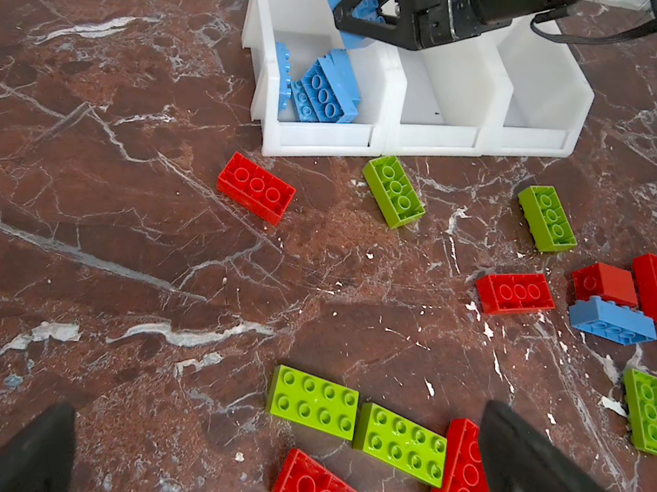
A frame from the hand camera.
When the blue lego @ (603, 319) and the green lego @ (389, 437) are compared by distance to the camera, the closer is the green lego.
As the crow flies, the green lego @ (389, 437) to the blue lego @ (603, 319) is 9.5 inches.
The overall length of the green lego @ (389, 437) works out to 2.7 inches.
